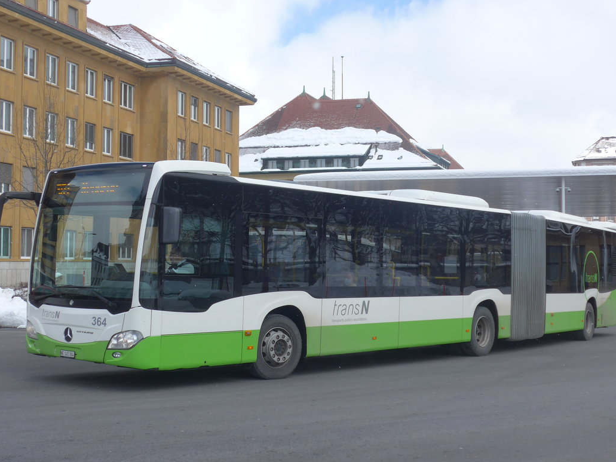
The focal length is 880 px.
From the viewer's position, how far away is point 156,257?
10.1m

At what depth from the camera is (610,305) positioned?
20.9 metres

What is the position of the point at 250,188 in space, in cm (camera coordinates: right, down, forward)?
(-74, -54, 1122)

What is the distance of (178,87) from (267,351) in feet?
141

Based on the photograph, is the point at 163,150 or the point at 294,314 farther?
the point at 163,150

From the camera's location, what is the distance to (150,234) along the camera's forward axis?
33.1 feet

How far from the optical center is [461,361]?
48.0 ft

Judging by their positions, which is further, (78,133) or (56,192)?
(78,133)

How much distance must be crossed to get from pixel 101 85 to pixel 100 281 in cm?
3904

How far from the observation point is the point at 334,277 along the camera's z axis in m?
12.4

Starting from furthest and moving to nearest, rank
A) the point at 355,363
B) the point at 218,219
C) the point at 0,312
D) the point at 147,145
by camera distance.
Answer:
the point at 147,145
the point at 0,312
the point at 355,363
the point at 218,219

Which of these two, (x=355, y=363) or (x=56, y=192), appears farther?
(x=355, y=363)

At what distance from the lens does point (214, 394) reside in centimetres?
1010

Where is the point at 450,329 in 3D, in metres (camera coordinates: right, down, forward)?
(2.42, 1.67, 14.82)

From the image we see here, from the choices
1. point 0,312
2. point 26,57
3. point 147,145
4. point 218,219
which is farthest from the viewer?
point 147,145

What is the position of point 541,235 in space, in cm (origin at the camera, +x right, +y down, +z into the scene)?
(472, 10, 1775)

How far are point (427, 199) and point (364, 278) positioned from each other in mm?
2425

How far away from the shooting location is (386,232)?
13470mm

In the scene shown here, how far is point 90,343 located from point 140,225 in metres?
1.50

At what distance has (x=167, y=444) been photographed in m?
7.18

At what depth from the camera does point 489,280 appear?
15.9 metres

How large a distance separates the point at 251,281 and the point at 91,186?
2.31 metres

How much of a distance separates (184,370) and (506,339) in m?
8.27
